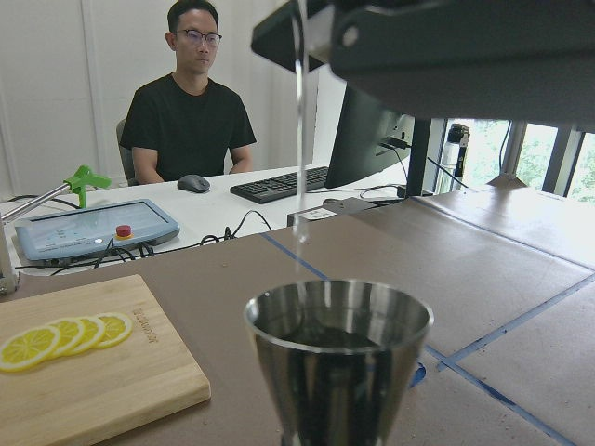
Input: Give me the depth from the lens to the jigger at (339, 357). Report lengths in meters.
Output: Looks like 0.162 m.
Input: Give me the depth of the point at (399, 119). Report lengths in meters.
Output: Looks like 1.077 m.
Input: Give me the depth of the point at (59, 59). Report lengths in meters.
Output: Looks like 2.110 m.
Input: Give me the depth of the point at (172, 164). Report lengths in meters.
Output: Looks like 1.680 m.
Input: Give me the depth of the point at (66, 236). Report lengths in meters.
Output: Looks like 0.883 m.
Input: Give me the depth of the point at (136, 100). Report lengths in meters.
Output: Looks like 1.607 m.
